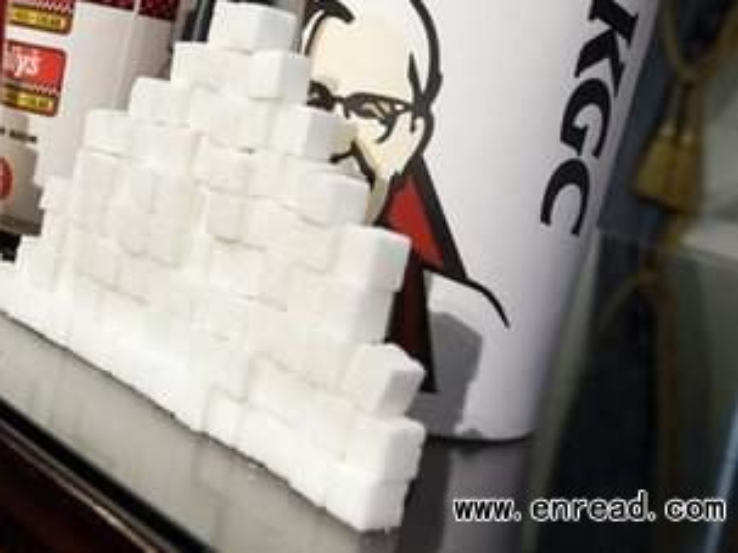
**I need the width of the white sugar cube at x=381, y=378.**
Around 0.020 m

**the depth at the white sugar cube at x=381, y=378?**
Around 0.510 m

